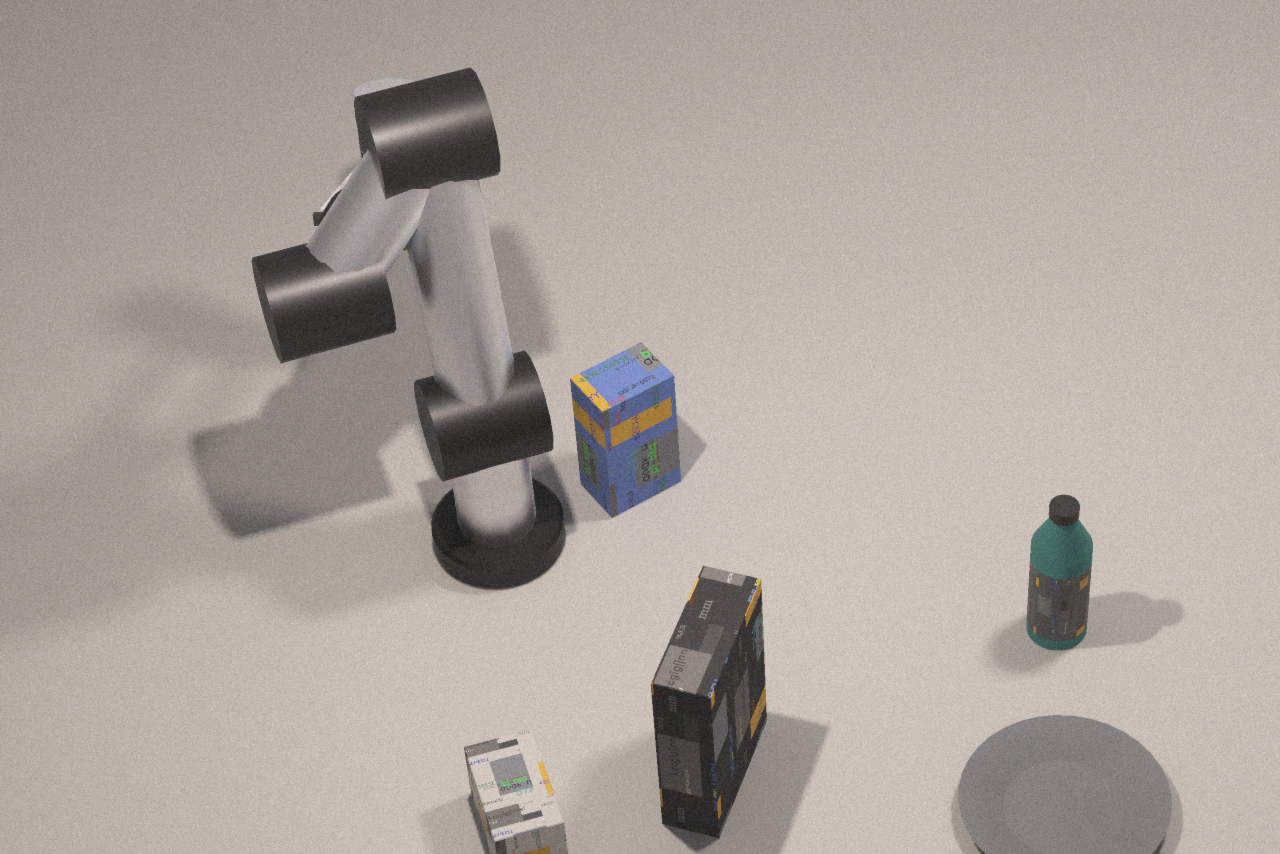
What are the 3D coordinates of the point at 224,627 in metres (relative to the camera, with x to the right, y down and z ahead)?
(-0.433, 0.209, 3.185)

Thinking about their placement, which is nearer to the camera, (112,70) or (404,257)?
(404,257)

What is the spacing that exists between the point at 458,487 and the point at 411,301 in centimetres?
42.2

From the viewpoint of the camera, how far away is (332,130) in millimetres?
3730

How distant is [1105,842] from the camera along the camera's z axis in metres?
2.930

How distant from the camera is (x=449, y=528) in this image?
3.217m

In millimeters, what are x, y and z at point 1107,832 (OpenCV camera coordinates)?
(450, 390, 2938)

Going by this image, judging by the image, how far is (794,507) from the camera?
128.26 inches

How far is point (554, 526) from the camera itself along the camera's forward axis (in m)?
3.211

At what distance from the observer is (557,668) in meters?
3.122

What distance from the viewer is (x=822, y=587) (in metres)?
3.178

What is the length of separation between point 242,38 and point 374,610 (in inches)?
38.81

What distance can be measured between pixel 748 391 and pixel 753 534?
0.212 m

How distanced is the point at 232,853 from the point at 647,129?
3.714 feet

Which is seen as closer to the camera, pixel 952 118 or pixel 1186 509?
pixel 1186 509

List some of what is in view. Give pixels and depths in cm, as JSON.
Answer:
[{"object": "box", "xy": [626, 429], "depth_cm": 318.4}, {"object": "plate", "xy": [1064, 790], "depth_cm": 297.5}]

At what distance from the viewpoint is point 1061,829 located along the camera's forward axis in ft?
9.657

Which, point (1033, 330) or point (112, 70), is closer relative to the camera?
point (1033, 330)
